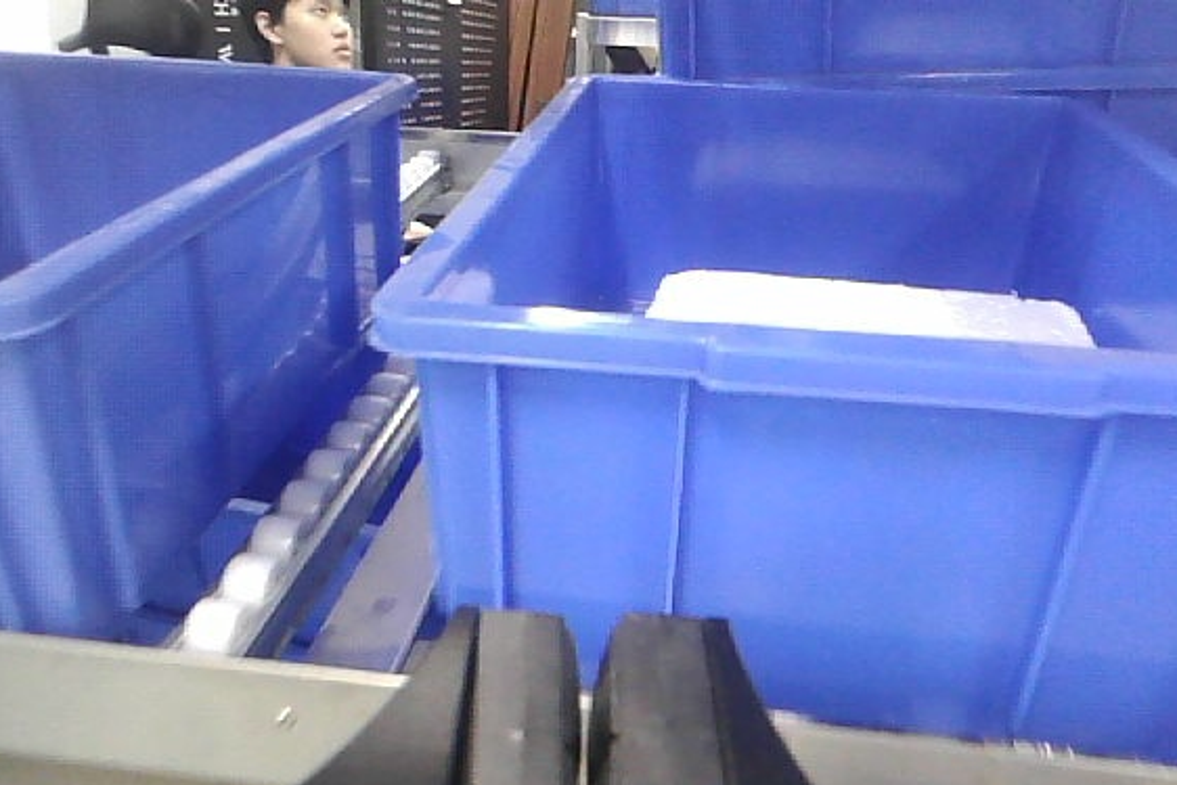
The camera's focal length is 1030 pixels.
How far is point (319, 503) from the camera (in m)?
0.57
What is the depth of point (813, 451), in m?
0.37
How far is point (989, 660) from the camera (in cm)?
39.9
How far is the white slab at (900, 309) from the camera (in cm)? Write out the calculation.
Physical size ~ 24.4 cm
Endpoints: (653, 293), (1082, 321)
Size in pixels = sqrt((1082 - 653)**2 + (321 - 293)**2) = 430 px
Distance from the camera = focal length * physical size / size in pixels = 1030 * 24.4 / 430 = 58.4 cm
